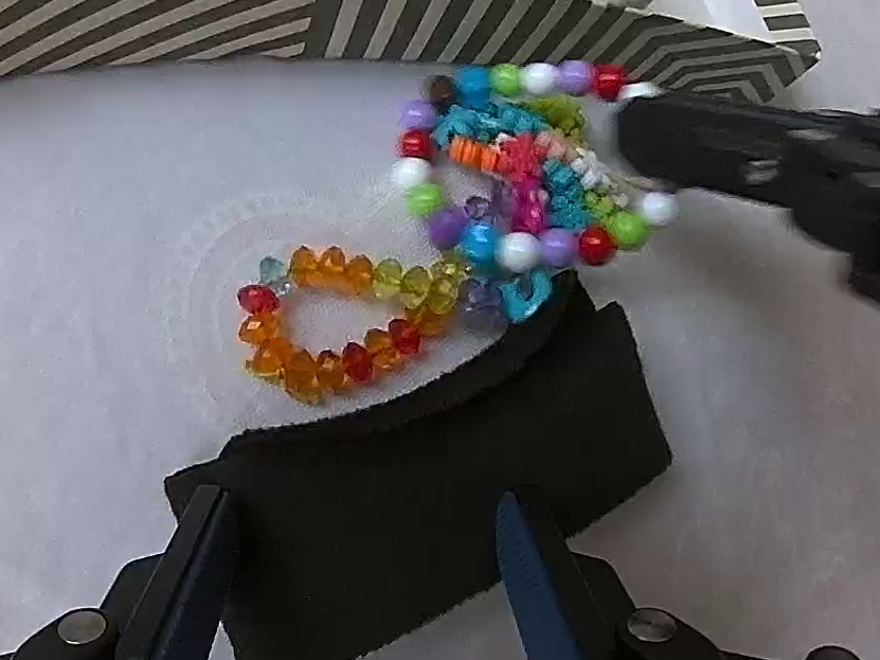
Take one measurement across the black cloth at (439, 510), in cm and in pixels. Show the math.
Real size ≈ 4.4 cm
Edge pixels: (386, 402), (480, 592)
Apparent size = √((480 − 386)² + (592 − 402)²) = 212 px
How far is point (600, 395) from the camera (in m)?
0.14
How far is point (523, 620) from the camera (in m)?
0.10
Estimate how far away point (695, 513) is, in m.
0.16
